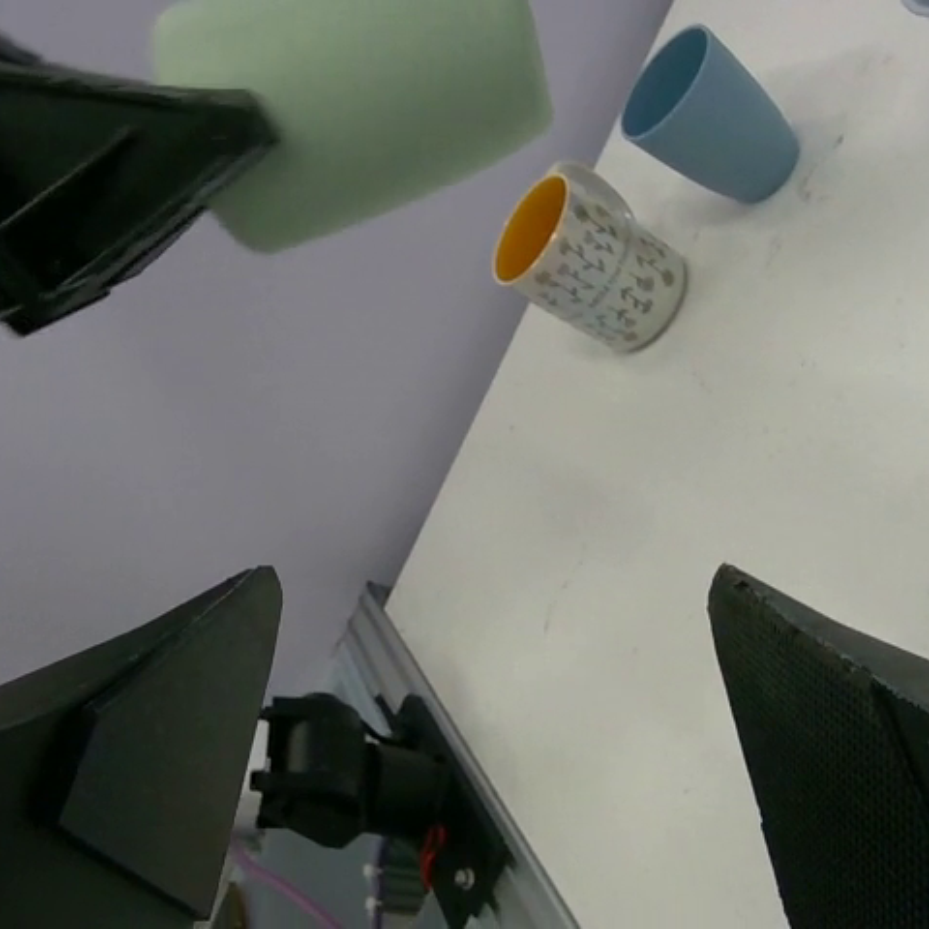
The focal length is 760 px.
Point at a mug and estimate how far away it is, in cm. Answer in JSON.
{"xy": [573, 250], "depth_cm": 50.6}
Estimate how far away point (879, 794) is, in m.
0.081
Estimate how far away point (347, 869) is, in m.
0.672
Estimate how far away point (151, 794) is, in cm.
9.4
